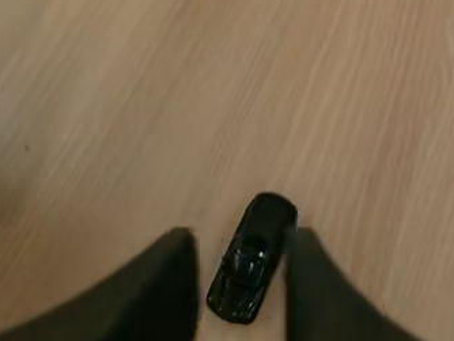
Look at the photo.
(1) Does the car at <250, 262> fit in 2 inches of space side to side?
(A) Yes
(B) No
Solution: A
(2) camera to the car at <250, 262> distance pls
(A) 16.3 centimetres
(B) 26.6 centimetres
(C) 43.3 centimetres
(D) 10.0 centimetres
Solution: B
